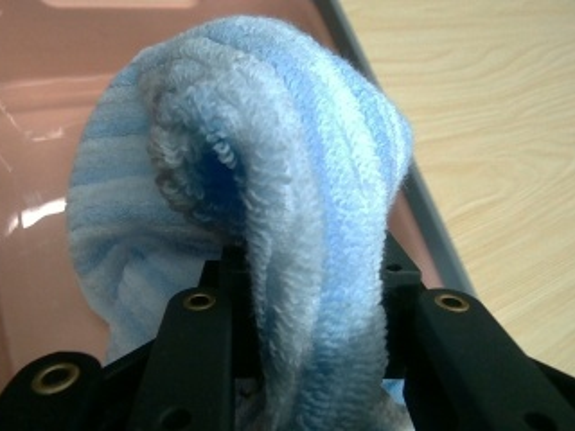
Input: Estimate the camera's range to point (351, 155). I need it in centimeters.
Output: The depth is 7.3 centimeters.
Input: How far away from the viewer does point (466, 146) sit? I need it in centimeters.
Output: Point (466, 146) sits about 34.9 centimeters away.
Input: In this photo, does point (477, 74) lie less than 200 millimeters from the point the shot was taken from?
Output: no
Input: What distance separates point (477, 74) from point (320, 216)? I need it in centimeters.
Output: Straight line: 39.7 centimeters.
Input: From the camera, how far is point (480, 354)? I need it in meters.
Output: It's about 0.061 meters away.
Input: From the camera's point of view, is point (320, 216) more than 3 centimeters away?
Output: yes
